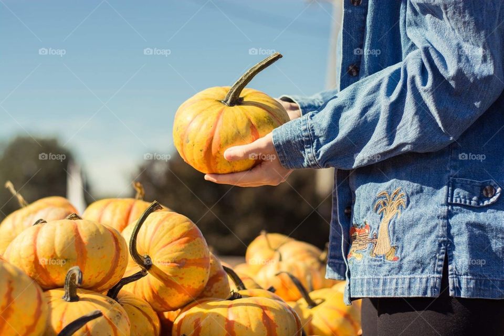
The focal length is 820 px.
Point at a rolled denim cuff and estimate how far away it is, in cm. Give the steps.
Pixel: (294, 144)
Opposite edges: (289, 121), (300, 167)
Apparent size = √((300 - 289)² + (167 - 121)²) = 47 px
Real size ≈ 6.4 cm
Depth = focal length × real size / apparent size = 820 × 6.4 / 47 = 111.7 cm
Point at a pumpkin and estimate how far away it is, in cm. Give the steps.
Pixel: (70, 252)
Opposite edges: (7, 249), (126, 256)
Apparent size = √((126 - 7)² + (256 - 249)²) = 119 px
Real size ≈ 16.9 cm
Depth = focal length × real size / apparent size = 820 × 16.9 / 119 = 116.5 cm
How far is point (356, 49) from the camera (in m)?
1.17
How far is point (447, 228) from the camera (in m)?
1.03
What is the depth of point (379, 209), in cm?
108.3
